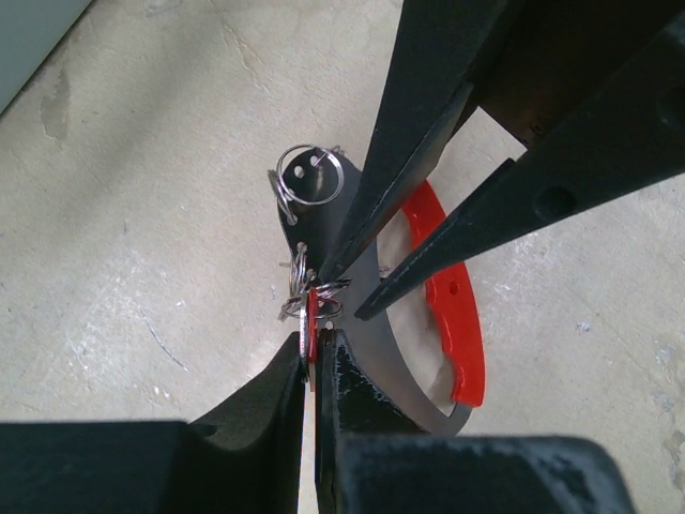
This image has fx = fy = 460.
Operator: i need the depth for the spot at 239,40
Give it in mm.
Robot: 222
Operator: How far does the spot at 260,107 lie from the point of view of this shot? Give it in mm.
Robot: 222
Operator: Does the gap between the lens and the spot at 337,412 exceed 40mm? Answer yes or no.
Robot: yes
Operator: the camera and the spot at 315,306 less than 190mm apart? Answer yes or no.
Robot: yes
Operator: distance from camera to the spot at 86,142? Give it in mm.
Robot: 219
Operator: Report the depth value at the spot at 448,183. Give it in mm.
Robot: 224
